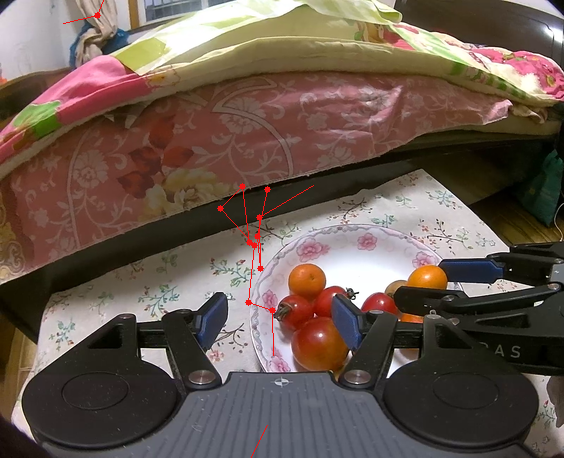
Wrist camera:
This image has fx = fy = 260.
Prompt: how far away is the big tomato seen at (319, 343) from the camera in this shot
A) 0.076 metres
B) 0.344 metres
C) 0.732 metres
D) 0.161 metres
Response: D) 0.161 metres

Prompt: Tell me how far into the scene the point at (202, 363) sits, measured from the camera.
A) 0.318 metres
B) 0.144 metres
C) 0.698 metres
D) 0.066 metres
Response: D) 0.066 metres

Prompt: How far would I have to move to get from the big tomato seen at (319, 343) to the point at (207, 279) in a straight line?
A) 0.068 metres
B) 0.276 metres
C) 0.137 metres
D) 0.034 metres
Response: C) 0.137 metres

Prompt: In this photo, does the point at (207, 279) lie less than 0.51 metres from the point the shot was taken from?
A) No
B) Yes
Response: B) Yes

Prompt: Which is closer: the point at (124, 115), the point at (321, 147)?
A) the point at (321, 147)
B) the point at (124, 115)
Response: B) the point at (124, 115)

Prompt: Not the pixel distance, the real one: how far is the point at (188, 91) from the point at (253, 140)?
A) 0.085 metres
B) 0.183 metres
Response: A) 0.085 metres

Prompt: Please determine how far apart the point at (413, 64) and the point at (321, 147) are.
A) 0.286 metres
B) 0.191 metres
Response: B) 0.191 metres

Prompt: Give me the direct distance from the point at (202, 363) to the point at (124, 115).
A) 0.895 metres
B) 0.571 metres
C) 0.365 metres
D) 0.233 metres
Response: D) 0.233 metres

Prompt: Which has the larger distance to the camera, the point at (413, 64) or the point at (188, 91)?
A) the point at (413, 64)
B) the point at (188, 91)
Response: A) the point at (413, 64)

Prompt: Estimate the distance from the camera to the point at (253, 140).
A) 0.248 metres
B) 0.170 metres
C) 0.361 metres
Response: A) 0.248 metres

